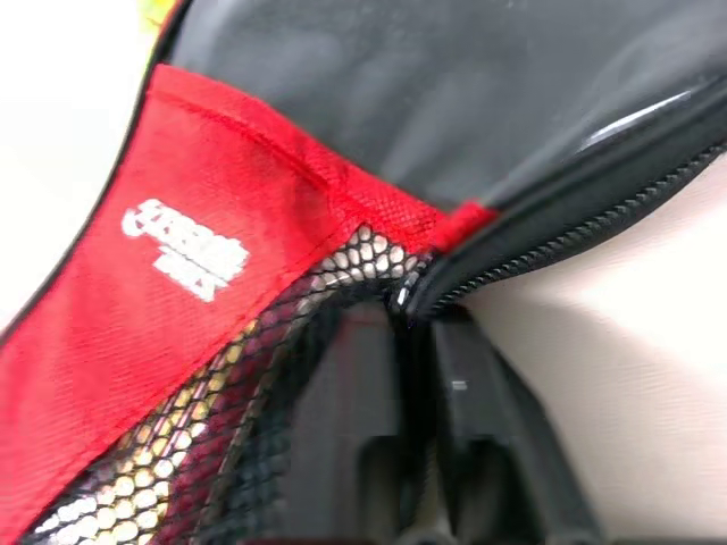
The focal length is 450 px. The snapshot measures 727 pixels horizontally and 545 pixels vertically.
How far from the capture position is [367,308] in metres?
0.08

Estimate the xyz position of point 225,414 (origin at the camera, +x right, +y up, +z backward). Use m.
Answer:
(-0.026, -0.028, -0.087)

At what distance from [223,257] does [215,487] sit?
45mm

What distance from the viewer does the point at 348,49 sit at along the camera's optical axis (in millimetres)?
104

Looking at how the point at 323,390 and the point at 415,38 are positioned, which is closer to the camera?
the point at 323,390

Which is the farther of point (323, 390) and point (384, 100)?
point (384, 100)

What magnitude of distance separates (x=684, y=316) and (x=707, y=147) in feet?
0.10

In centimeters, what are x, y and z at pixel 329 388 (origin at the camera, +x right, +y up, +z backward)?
(-0.4, -1.7, -6.5)

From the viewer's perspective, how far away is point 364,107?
101 millimetres

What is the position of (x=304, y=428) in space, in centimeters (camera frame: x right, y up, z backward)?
(-0.7, -2.2, -6.1)

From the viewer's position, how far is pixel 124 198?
0.11 metres

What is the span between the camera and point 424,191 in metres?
0.09

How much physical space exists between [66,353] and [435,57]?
104 mm

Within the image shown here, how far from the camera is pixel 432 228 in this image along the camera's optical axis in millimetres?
86

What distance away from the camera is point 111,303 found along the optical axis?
0.10 m

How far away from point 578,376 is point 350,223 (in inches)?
2.11

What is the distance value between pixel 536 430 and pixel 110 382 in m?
0.08

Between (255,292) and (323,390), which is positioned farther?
(255,292)

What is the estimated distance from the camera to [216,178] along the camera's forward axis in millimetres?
100

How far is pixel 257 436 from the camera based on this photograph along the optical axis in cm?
8.5
